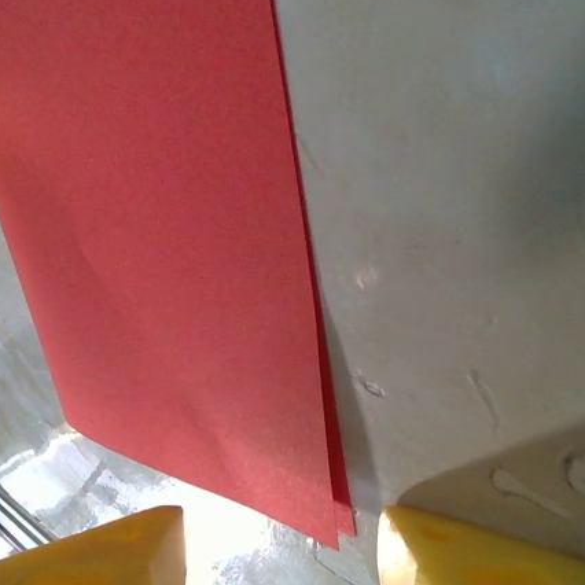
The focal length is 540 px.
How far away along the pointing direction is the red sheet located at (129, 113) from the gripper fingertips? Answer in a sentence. The forward offset of the red sheet located at (129, 113) from the gripper's fingertips along the gripper's pointing direction is 2.7 cm.
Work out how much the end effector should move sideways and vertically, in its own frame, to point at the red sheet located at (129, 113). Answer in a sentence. To center the red sheet located at (129, 113) on the tool axis, the gripper moves 2.6 cm to the left and 6.6 cm up.
